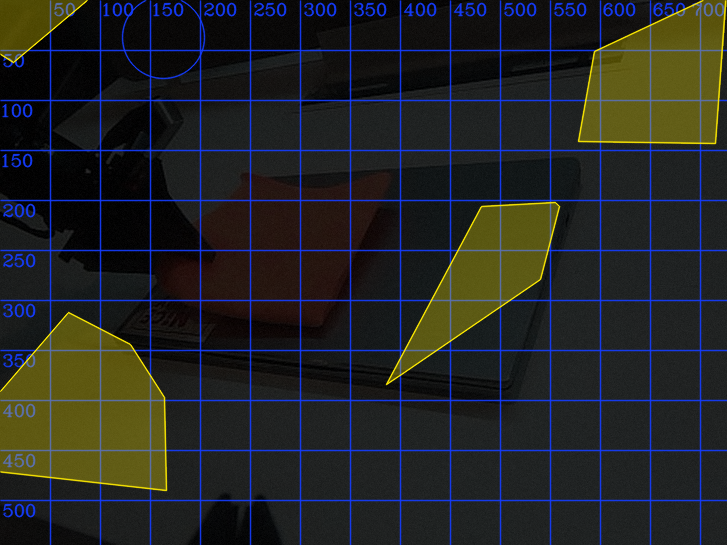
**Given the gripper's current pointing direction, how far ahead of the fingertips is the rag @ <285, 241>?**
The fingertips would draw even with the rag @ <285, 241> after a forward move of 40.5 centimetres.

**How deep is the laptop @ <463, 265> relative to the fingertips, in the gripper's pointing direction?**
Along where the gripper points, the separation between its tips and the laptop @ <463, 265> is 33.8 centimetres.

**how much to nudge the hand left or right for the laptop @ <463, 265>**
With respect to the gripper tips, the lateral displacement of the laptop @ <463, 265> is 11.0 centimetres to the right.

